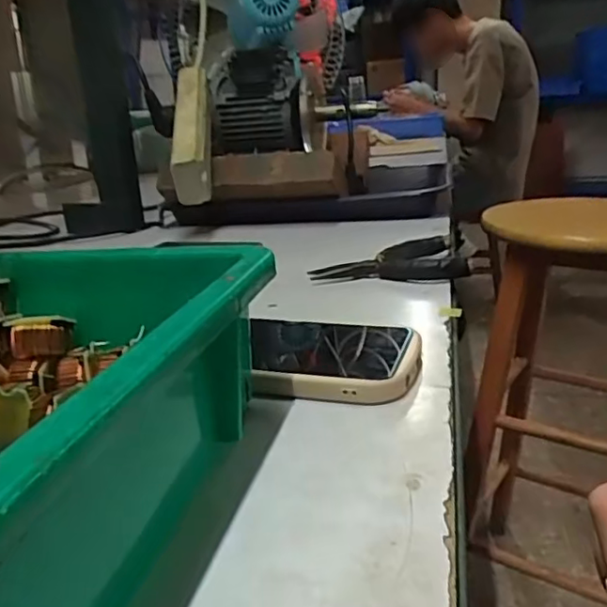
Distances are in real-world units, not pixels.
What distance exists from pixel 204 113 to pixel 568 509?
3.669 ft

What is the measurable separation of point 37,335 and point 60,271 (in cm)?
3.7

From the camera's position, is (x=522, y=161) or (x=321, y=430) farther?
(x=522, y=161)

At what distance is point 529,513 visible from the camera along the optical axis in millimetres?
1271

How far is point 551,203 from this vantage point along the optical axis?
3.097ft

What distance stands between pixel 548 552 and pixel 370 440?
3.630 feet

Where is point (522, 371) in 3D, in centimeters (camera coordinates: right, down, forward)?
(37.9, 11.8, 104.5)

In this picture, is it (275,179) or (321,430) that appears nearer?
(321,430)

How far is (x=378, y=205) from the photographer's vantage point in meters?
0.705

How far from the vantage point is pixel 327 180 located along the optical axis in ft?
2.239

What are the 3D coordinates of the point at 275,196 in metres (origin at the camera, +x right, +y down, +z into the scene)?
(-0.033, -0.126, 0.713)

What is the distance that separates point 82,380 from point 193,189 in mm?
402

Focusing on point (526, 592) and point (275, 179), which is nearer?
point (275, 179)

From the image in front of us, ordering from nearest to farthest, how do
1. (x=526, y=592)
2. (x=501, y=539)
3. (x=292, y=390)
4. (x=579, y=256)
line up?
(x=292, y=390), (x=579, y=256), (x=526, y=592), (x=501, y=539)

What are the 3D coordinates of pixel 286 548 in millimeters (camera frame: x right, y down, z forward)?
(-6, 83, 205)

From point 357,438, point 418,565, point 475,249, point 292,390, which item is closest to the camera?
point 418,565

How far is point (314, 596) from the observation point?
0.609ft

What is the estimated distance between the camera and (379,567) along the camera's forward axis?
7.63 inches

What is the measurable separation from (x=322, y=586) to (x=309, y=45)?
1012 millimetres

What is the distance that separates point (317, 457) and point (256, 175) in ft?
1.653

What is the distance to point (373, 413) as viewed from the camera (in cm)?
28.9

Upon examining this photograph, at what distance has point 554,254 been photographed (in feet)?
2.621

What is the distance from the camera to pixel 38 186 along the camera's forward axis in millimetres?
1388
